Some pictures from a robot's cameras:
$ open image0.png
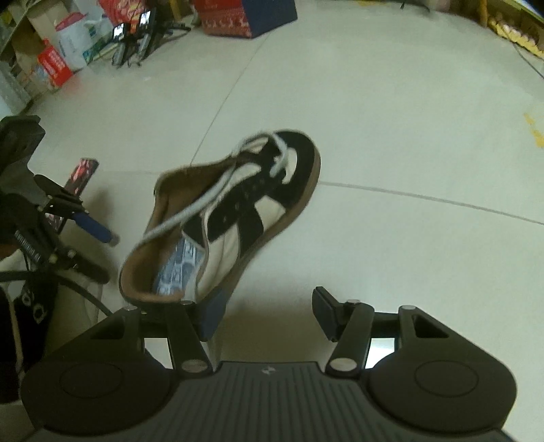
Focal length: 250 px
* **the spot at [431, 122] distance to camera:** 29 cm.
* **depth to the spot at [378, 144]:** 29 cm.
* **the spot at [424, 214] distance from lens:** 24 cm.
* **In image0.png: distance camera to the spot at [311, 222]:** 26 cm.
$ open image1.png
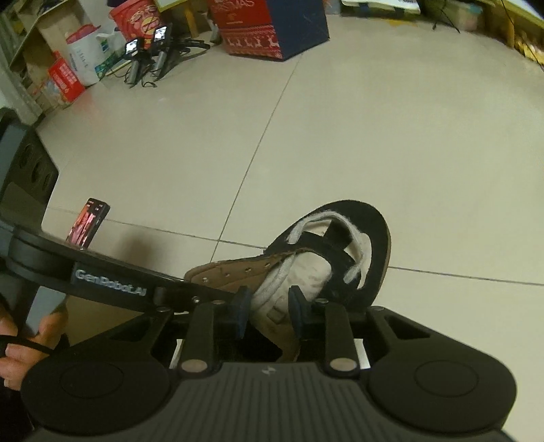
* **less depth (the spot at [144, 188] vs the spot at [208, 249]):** The spot at [208, 249].
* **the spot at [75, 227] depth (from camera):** 35 cm.
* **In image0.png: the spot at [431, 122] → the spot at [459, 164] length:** 8 cm.
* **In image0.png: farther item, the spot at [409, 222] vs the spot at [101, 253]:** The spot at [101, 253].
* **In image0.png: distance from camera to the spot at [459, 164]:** 25 cm.
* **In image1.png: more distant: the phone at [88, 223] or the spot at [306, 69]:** The spot at [306, 69].
